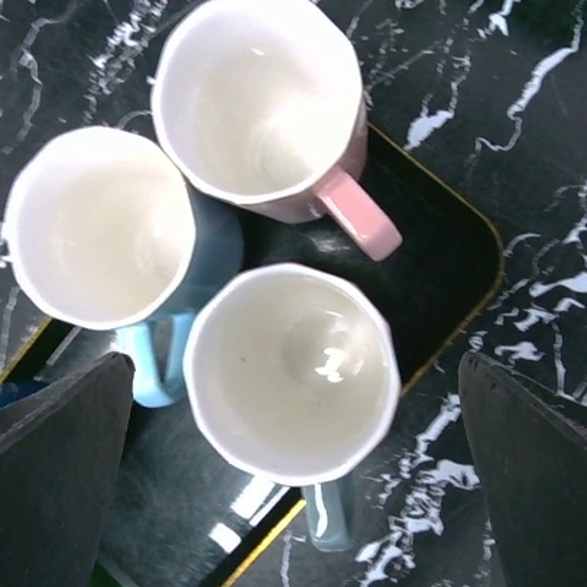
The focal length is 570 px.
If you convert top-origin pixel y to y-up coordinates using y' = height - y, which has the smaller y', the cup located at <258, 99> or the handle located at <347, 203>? The handle
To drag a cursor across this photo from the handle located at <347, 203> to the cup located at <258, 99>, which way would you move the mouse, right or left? Left
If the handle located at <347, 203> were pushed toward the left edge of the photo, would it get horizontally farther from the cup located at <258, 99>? No
